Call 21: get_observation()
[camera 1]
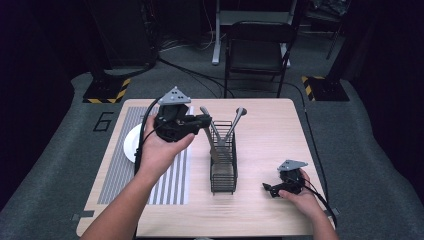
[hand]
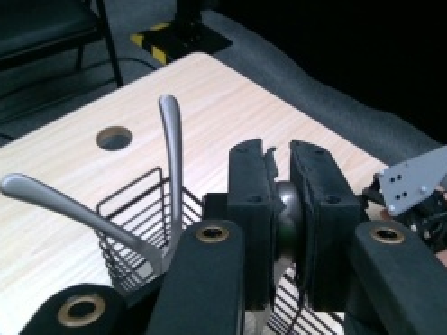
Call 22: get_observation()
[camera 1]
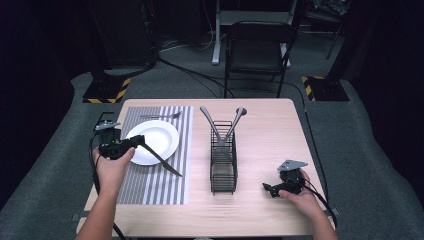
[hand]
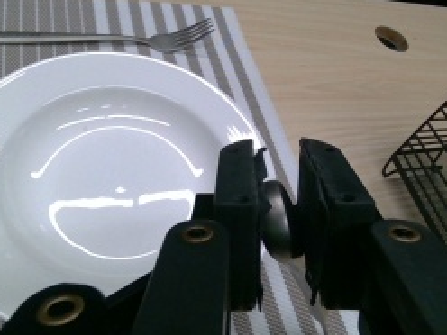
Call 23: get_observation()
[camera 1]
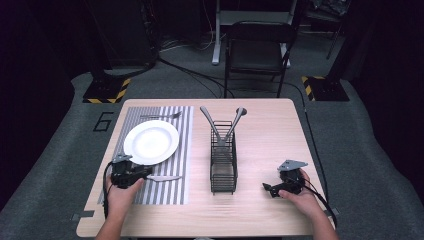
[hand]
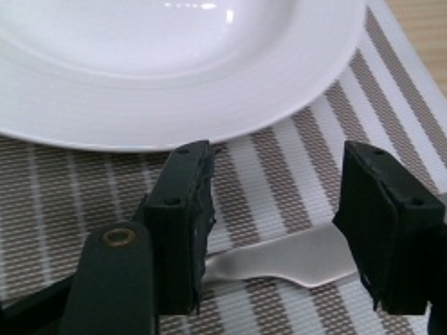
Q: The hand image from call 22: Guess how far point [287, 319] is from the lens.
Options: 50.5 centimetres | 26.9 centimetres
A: 26.9 centimetres
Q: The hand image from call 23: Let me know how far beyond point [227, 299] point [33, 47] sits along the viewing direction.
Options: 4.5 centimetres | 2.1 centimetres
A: 2.1 centimetres
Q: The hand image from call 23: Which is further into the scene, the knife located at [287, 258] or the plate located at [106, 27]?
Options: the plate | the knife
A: the plate
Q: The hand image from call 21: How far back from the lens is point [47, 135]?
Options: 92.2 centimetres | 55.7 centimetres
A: 55.7 centimetres
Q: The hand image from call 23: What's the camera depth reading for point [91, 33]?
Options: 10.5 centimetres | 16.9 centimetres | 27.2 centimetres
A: 16.9 centimetres
